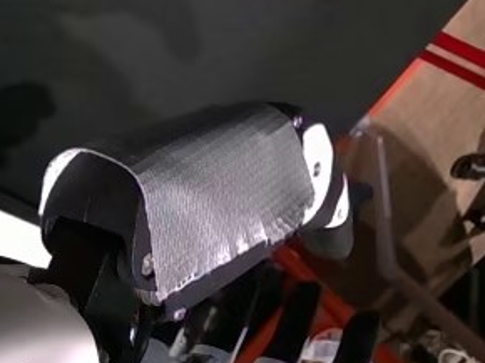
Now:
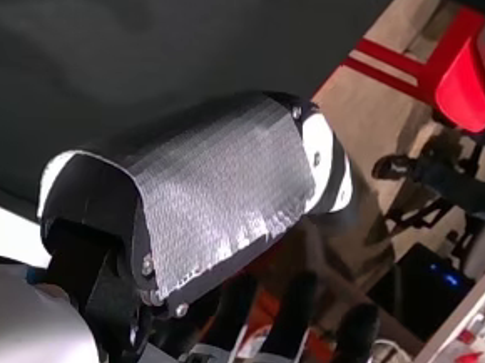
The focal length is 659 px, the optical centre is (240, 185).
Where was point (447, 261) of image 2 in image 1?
out of view
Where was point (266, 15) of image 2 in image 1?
[323, 17]
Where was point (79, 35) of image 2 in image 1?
[112, 41]
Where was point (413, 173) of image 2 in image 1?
out of view
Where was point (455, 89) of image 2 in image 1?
out of view
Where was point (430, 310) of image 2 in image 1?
out of view
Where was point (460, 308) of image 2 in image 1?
out of view
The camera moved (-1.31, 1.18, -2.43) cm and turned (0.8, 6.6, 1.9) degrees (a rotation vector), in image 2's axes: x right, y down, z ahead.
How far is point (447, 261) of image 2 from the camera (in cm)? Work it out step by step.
Same point in image 1: out of view, so can't triangulate
Estimated depth ≈ 313.5 cm
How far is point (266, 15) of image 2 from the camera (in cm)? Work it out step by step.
Same point in image 1: (323, 17)
Lens distortion: small
With the camera's turn undone = (323, 17) rotated by (-0.8, -6.6, -1.9) degrees = (241, 27)
Parallax in x = 241 - 266 = -25 px
Pixels from centre = 241 - 240 = 1 px
Depth = (focal length · move right - pixels from centre · move ahead) / parallax = (659 · (-1.31) - 1 · (-2.43)) / (-25) = (-863.29 - (-2.43)) / (-25) = -860.86 / (-25) = 34.4 cm
